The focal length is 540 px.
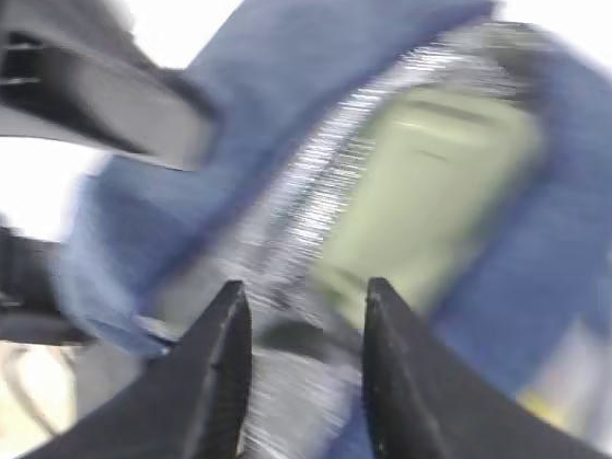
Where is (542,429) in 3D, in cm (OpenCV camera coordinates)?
(2.9, 2.5, 6.8)

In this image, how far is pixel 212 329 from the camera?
94 millimetres

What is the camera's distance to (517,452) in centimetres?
6.2

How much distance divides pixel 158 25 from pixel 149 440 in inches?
22.19

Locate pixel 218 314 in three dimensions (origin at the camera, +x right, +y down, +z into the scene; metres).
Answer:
(-0.016, 0.016, 0.100)

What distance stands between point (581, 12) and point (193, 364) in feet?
1.048

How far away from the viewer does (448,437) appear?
0.215ft

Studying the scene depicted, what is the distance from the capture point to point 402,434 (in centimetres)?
8.0

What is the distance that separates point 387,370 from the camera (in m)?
0.091

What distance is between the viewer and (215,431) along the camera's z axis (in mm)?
83

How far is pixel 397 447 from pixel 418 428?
0.016 metres

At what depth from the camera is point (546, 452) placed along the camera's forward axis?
0.062 metres

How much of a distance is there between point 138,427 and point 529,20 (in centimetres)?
34.3

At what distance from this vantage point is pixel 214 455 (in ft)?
0.270

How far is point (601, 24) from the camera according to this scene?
29.7cm

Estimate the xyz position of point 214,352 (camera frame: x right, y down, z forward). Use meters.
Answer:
(-0.015, 0.020, 0.088)

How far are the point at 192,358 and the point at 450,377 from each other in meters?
0.040
